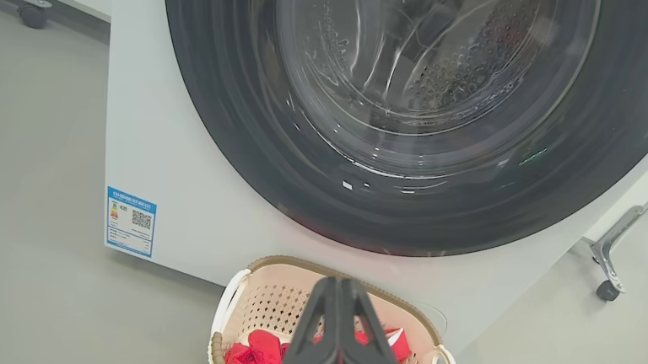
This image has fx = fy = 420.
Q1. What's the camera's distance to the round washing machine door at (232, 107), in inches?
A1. 16.8

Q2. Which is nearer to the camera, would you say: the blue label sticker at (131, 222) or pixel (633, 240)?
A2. blue label sticker at (131, 222)

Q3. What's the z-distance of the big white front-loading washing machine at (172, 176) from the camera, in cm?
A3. 50.9

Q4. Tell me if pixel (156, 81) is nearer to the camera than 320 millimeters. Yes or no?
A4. No

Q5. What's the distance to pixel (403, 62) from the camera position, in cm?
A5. 44.9

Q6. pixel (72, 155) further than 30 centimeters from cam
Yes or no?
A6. Yes

